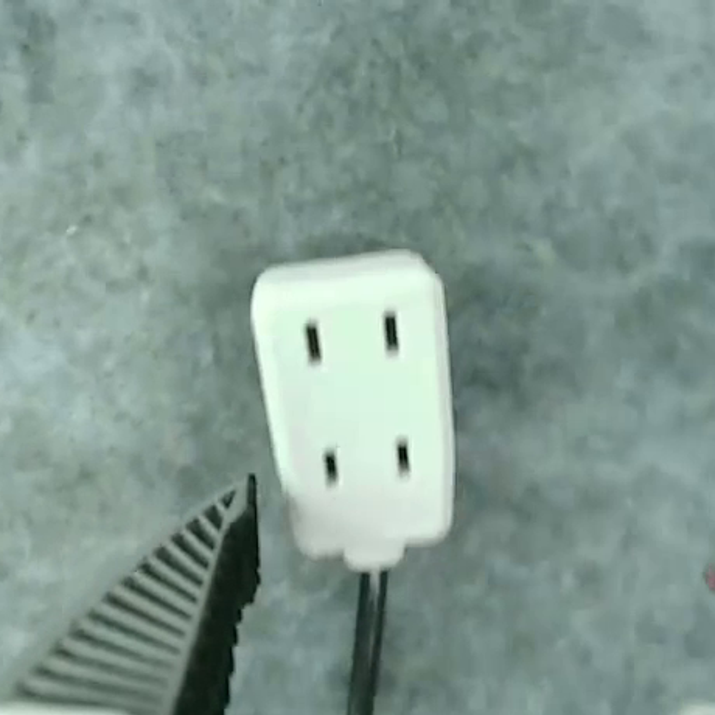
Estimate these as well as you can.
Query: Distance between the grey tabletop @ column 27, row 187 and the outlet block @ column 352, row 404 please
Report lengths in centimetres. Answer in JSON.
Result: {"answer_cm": 5.8}
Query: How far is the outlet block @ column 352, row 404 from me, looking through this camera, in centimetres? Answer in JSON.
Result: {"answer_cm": 10.2}
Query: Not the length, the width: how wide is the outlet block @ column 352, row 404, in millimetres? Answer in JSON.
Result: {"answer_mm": 27}
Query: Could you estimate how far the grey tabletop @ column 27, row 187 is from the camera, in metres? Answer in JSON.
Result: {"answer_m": 0.106}
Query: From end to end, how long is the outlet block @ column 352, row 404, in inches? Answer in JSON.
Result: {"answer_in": 1.9}
